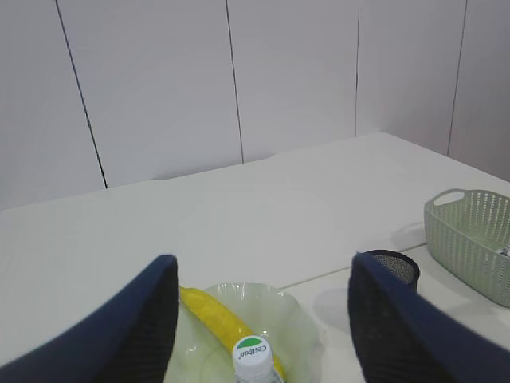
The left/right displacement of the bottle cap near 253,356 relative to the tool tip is 0.5 centimeters left.
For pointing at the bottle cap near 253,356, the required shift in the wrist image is down.
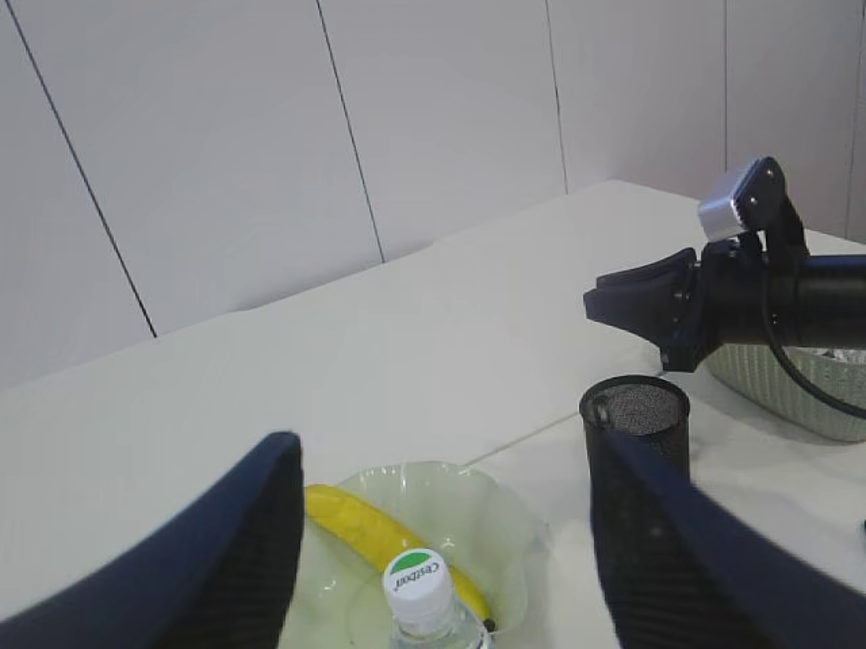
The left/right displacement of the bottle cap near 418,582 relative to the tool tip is 1.0 centimeters left.
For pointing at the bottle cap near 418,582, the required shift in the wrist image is down.
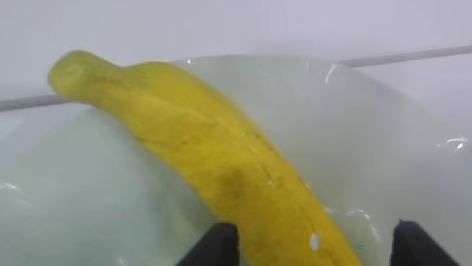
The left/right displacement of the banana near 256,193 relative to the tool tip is 2.3 centimeters left.
